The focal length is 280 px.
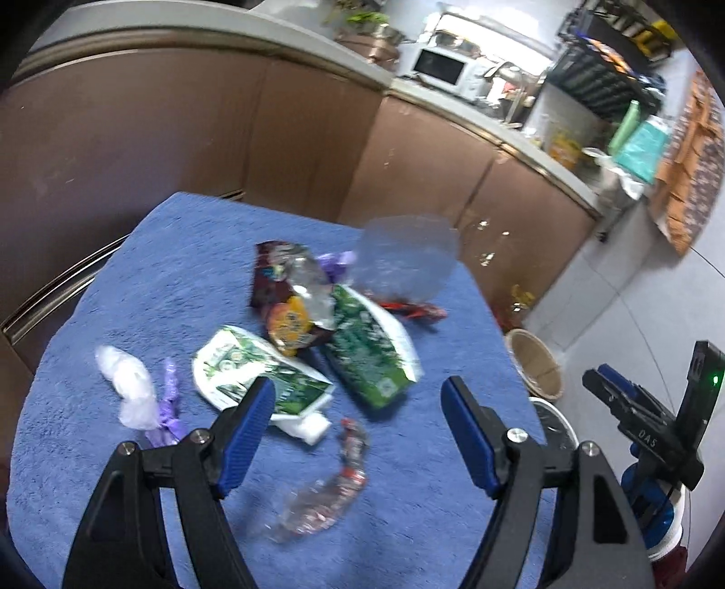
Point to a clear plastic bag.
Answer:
(403, 263)

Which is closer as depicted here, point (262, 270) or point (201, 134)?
point (262, 270)

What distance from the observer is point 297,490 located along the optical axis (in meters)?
0.17

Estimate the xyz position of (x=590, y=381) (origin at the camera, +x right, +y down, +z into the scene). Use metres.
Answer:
(0.205, 0.066, 0.176)

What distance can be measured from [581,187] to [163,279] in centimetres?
111.1

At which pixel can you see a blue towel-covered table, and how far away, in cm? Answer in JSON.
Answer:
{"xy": [190, 290], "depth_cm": 27.0}

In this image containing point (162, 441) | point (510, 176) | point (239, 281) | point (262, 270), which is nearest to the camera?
point (162, 441)

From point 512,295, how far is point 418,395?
81.0cm

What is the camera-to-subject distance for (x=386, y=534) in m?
0.17

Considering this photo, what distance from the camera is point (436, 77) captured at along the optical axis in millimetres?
1034

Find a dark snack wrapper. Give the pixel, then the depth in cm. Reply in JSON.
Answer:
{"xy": [285, 290], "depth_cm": 22.5}

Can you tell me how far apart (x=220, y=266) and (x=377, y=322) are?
0.678ft

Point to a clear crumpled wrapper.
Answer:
(326, 489)

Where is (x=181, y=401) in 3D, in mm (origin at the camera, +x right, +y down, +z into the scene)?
(-148, 80, 188)

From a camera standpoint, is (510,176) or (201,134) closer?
(201,134)

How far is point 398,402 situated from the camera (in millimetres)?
264

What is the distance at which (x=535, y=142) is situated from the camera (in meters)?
0.99

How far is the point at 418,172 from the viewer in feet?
2.98

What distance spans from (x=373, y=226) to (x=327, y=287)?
114mm

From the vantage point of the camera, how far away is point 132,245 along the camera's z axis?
10.93 inches

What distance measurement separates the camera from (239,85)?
0.34 meters
